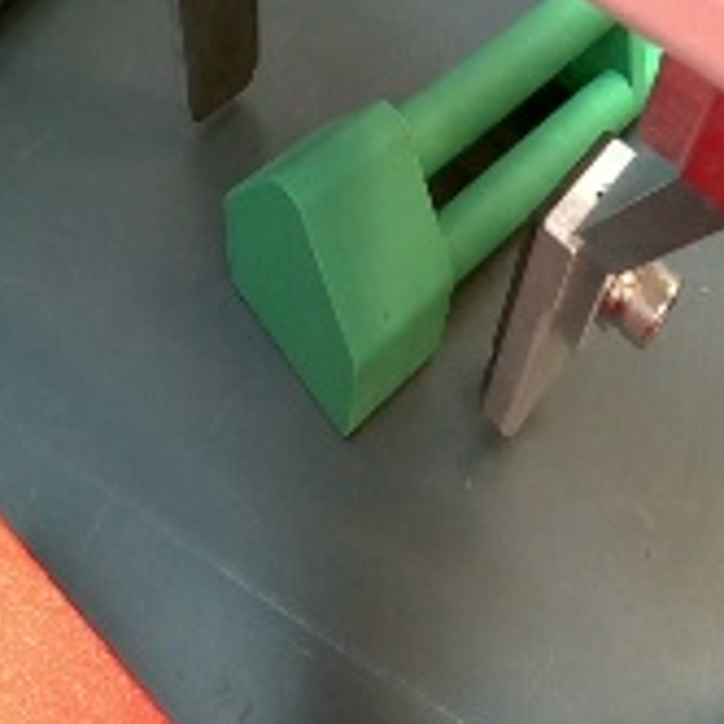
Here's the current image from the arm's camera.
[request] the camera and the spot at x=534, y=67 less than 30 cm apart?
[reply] yes
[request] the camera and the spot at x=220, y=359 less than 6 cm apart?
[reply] no
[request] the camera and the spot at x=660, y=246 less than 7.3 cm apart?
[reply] no
